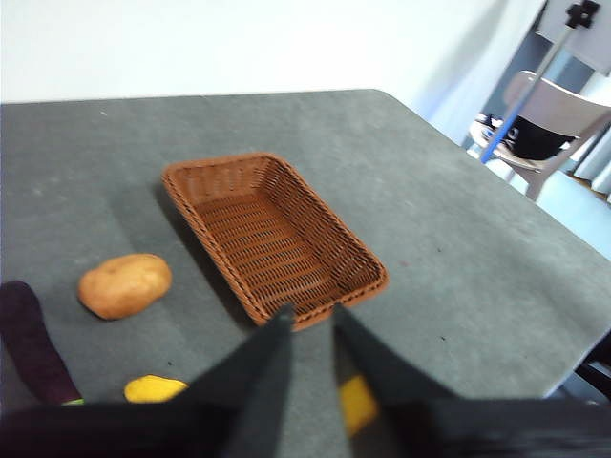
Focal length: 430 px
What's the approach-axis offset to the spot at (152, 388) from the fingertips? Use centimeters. 20.0
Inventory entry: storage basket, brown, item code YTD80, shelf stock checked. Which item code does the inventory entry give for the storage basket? The item code given for the storage basket is YTD80.
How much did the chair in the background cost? The photo can't show what the chair cost.
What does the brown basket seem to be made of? Woven wicker or wicker-look plastic
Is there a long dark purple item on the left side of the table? Yes, there is
